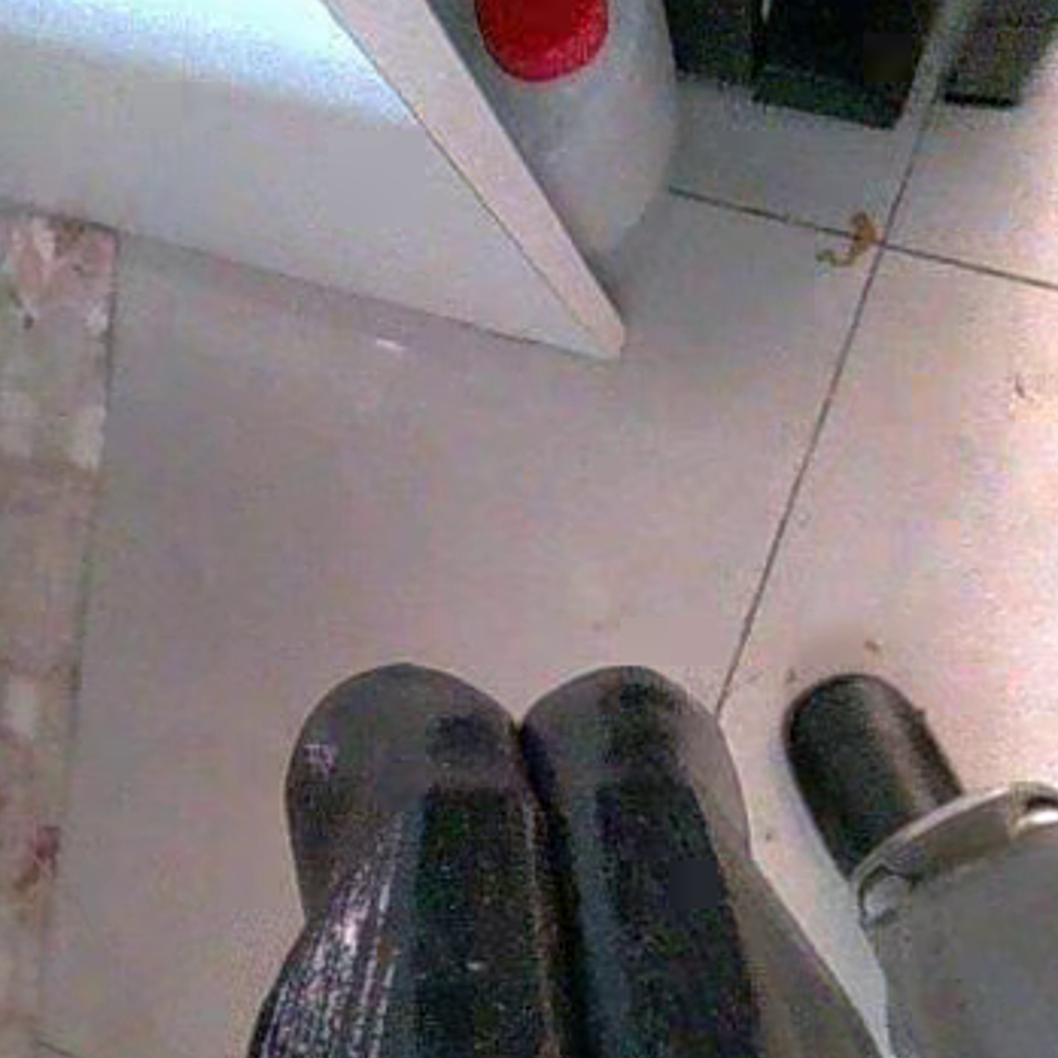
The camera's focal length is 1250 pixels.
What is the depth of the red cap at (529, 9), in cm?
38.2
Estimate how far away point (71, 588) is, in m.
0.721
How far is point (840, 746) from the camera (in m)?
0.584
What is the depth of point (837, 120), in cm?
58.0
